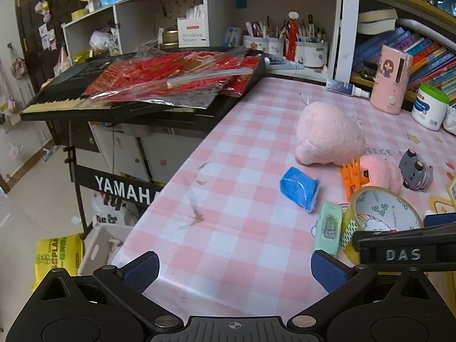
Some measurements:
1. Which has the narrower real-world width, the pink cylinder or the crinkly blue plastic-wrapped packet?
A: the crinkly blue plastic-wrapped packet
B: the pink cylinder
A
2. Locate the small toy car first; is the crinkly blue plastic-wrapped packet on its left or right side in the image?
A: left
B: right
A
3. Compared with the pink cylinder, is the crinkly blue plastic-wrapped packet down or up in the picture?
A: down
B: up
A
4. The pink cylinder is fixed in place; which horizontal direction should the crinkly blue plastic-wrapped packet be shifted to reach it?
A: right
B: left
A
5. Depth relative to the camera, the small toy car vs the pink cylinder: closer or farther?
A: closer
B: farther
A
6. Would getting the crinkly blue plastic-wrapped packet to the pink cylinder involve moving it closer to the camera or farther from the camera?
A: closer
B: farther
B
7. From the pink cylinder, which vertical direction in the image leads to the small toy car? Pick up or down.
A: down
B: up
A
